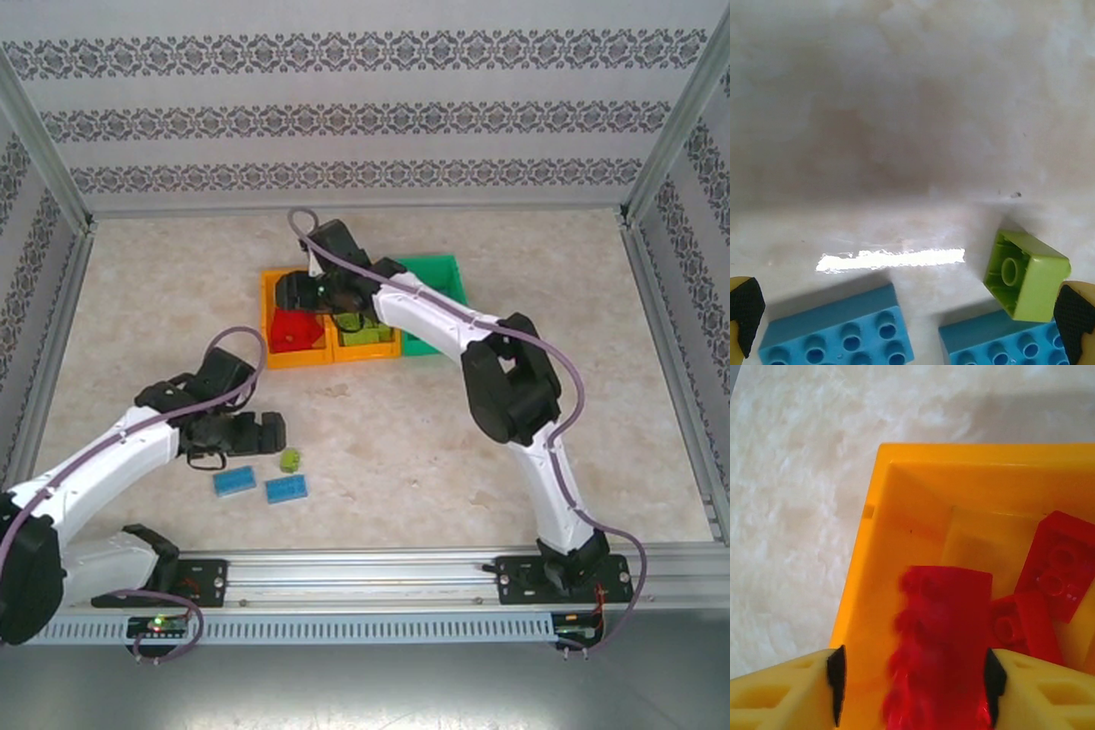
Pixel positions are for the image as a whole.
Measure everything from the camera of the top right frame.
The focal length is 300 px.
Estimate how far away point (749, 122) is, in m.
0.126
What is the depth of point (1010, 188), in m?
0.152
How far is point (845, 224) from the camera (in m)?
0.141
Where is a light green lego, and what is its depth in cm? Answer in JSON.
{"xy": [1026, 276], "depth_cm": 12.6}
